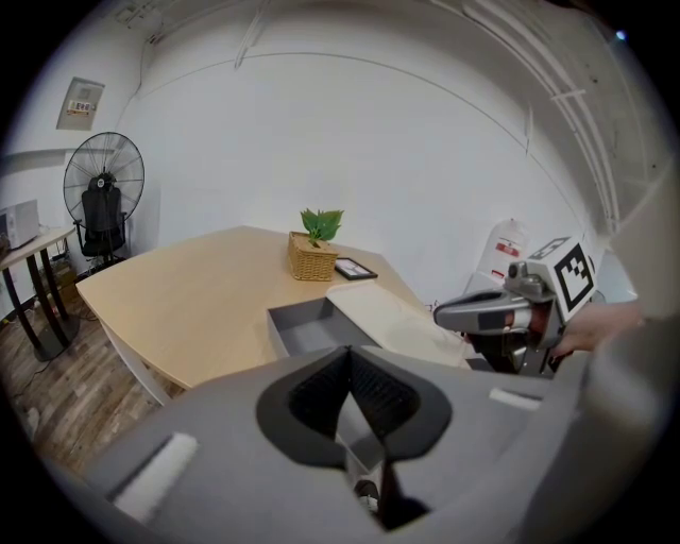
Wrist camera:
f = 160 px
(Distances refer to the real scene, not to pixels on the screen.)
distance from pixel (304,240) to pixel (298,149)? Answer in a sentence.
Pixel (298,149) lies at a distance from pixel (304,240) of about 75.8 centimeters.
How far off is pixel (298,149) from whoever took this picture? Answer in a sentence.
The scene depth at pixel (298,149) is 86.4 centimeters.
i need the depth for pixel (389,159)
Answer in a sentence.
The scene depth at pixel (389,159) is 89.2 centimeters.
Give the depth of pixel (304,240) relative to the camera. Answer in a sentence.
Seen from the camera, pixel (304,240) lies at a depth of 54.4 centimeters.
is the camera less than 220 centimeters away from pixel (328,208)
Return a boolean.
true
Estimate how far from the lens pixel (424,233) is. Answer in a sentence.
From the lens, pixel (424,233) is about 105.5 centimeters away.
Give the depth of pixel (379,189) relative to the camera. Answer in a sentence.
Pixel (379,189) is at a depth of 96.1 centimeters.
